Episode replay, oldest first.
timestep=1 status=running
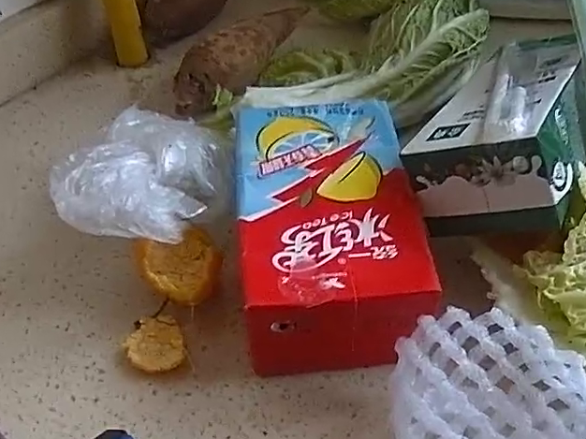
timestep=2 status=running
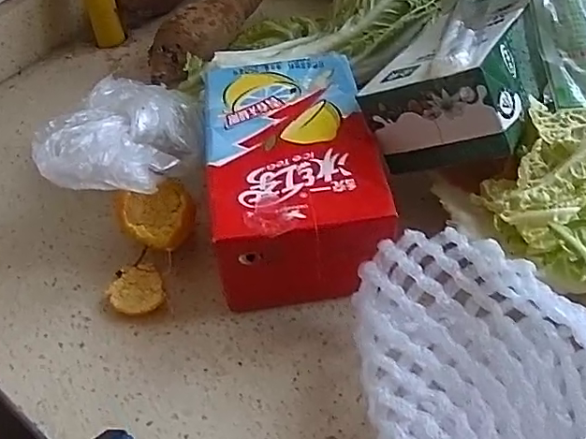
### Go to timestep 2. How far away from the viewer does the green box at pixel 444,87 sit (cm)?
Its depth is about 24.4 centimetres.

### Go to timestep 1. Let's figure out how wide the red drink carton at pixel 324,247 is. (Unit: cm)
Somewhere near 6.5 centimetres.

